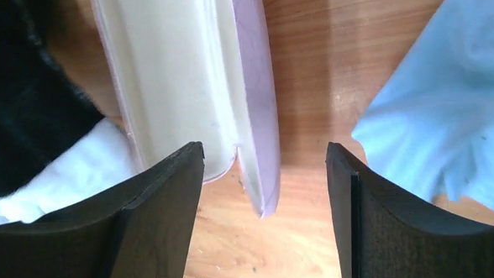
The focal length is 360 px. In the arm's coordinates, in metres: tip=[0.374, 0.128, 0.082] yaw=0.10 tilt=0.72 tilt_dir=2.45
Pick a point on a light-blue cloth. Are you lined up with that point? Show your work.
Light-blue cloth: pixel (468, 87)
Going straight down, the gripper lands at: (325, 106)
Offset right in the picture ≈ 0.067 m
Offset up in the picture ≈ 0.026 m
Picture right, in the arm's axes = (cos(yaw), sin(yaw)) = (cos(0.10), sin(0.10)) = (0.995, 0.100)
Picture up, in the arm's axes = (-sin(yaw), cos(yaw)) = (-0.100, 0.995)
Move = offset right × picture right + offset up × picture up = 0.067 × (0.995, 0.100) + 0.026 × (-0.100, 0.995) = (0.064, 0.033) m
Goal = tip + move = (0.374, 0.128) + (0.064, 0.033) = (0.438, 0.161) m
Distance to move = √(0.064² + 0.033²) = 0.072 m
Lined up (within 0.02 m)? 0.072 ≥ 0.02, so no
